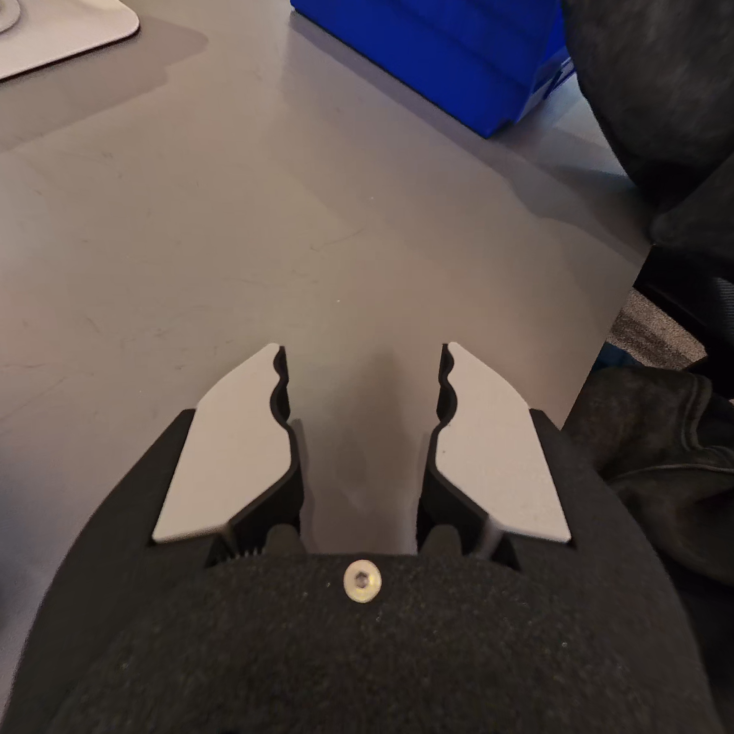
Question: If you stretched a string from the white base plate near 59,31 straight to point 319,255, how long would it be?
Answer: About 30.6 centimetres

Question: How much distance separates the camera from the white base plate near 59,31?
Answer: About 26.1 centimetres

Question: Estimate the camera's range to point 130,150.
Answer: About 23.3 centimetres

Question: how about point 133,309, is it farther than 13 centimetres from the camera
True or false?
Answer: True

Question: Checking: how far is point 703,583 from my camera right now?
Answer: About 19.4 centimetres

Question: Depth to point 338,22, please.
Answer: About 31.3 centimetres

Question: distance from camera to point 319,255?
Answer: About 22.6 centimetres

